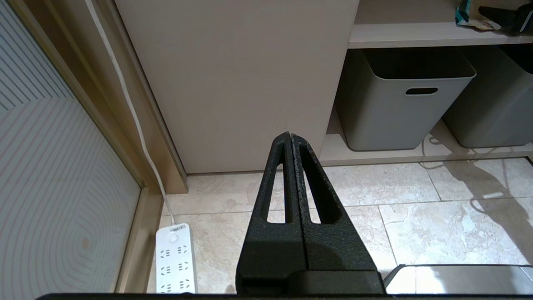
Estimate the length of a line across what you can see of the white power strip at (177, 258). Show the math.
Actual span ≈ 9.5 cm
Edges: (155, 258), (193, 258)
Apparent span = 193 - 155 = 38 px
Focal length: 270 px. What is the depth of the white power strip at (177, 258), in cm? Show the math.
Depth = focal length · actual span / apparent span = 270 · 9.5 / 38 = 67.5 cm
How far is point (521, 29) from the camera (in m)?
0.539
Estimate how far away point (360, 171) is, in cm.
86.7
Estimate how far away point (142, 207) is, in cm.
66.4
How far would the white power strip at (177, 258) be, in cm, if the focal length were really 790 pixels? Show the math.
Depth = focal length · actual span / apparent span = 790 · 9.5 / 38 = 197.5 cm
